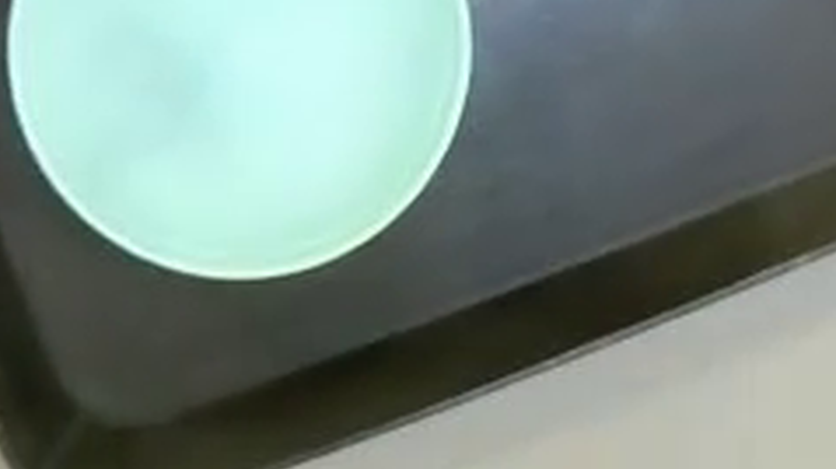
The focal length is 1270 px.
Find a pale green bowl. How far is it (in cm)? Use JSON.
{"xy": [239, 8], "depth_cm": 35.6}
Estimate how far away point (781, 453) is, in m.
0.42
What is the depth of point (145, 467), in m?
0.35
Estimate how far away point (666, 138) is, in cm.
39.2
